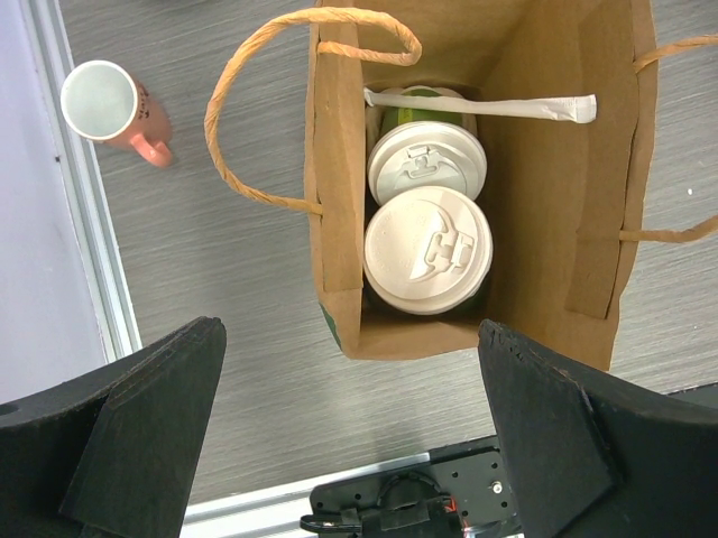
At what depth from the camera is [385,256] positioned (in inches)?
11.69

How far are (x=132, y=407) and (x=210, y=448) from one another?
0.42 metres

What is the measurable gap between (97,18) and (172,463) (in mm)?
535

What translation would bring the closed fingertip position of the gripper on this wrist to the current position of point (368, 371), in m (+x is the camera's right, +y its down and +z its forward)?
(0.012, 0.084, 0.301)

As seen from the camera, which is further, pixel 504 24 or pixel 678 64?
pixel 678 64

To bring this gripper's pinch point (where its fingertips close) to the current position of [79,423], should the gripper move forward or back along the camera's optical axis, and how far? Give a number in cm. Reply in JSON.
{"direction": "back", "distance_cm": 7.8}

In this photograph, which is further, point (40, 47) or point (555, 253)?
point (40, 47)

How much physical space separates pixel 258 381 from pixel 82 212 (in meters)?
0.28

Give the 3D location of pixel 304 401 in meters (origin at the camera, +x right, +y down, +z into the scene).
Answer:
(-0.057, 0.135, 0.454)

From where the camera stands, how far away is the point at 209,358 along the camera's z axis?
0.13 metres

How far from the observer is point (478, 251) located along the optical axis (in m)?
0.28

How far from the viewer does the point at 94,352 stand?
1.628 feet

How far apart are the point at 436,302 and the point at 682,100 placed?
0.36 meters

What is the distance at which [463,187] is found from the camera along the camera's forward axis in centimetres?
33.1

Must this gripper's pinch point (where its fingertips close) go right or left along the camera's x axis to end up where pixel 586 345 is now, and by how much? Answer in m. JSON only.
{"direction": "right", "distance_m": 0.108}

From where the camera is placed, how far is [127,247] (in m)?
0.47

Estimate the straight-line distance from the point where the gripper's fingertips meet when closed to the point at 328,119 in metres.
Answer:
0.11

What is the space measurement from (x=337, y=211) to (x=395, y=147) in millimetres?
132

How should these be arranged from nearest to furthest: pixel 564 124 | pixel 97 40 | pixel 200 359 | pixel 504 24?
pixel 200 359 → pixel 564 124 → pixel 504 24 → pixel 97 40

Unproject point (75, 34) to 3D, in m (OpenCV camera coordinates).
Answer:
(-0.305, -0.255, 0.468)

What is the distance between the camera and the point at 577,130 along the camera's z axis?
0.23 m

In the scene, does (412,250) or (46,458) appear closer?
(46,458)

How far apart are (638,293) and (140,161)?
20.87 inches

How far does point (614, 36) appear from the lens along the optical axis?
0.20 m

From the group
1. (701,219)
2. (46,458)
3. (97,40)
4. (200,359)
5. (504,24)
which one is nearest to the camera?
(46,458)

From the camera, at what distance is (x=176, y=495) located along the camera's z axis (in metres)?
0.11

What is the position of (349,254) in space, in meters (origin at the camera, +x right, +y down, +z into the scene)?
(-0.005, -0.008, 0.223)
